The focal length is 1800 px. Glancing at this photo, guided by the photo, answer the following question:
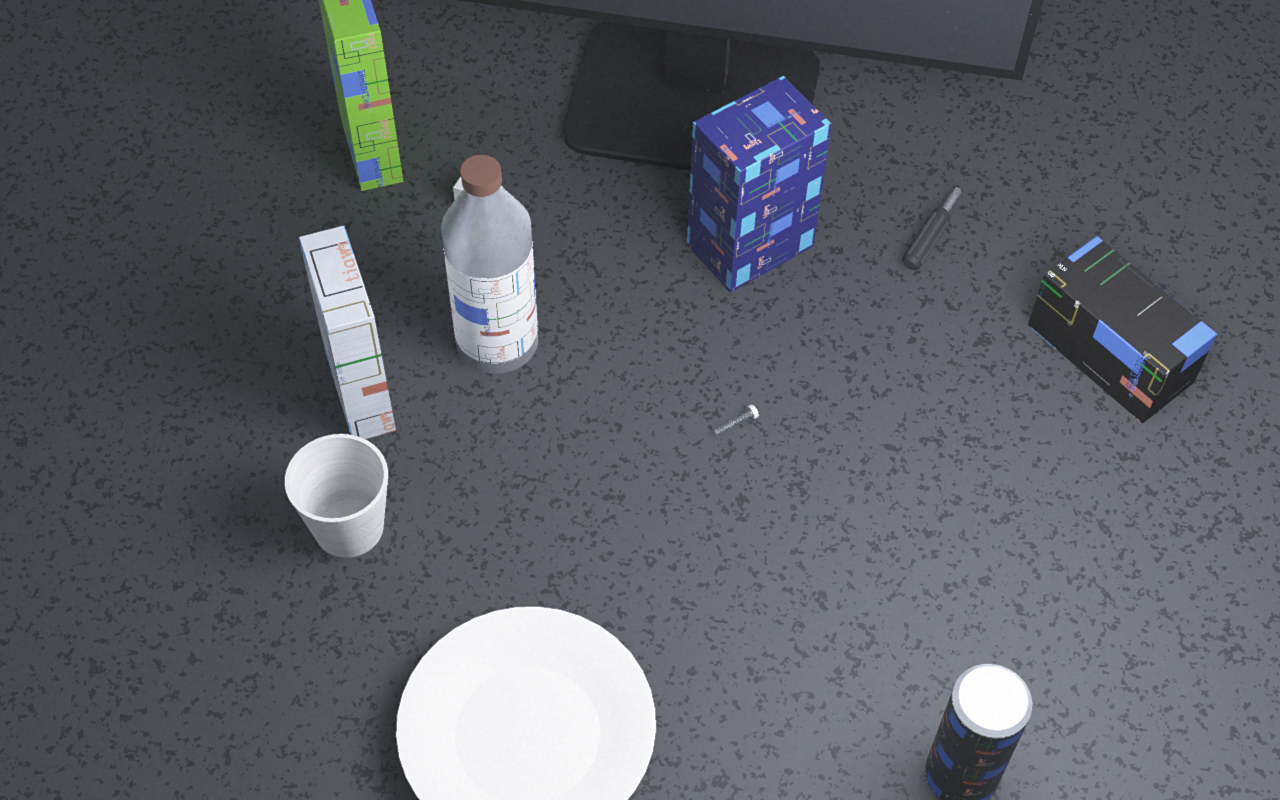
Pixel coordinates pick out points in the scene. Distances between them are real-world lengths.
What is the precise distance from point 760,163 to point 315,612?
1.612 feet

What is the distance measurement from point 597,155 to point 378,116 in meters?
0.207

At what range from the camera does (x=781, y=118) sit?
144.1cm

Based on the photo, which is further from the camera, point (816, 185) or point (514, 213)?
point (816, 185)

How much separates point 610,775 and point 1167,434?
1.781 feet

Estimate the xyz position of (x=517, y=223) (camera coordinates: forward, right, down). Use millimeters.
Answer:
(1369, -93, -135)

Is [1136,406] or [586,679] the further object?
[1136,406]

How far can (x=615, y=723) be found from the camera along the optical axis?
1311 millimetres

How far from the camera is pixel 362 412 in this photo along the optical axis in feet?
4.671

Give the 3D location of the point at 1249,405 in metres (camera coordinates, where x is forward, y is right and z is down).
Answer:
(1.483, 0.503, 0.005)

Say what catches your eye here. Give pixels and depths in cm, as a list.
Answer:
- screwdriver (929,233): 155.8 cm

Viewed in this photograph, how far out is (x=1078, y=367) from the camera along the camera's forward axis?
1500mm

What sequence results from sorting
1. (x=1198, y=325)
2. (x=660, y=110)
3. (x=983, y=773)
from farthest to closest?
(x=660, y=110), (x=1198, y=325), (x=983, y=773)

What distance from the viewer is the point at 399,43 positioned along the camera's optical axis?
5.584 feet

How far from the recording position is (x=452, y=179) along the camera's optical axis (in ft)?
5.280

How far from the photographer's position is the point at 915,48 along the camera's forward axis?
155.2 centimetres

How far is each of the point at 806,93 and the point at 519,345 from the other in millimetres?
394

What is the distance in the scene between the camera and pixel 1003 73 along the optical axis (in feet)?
5.110
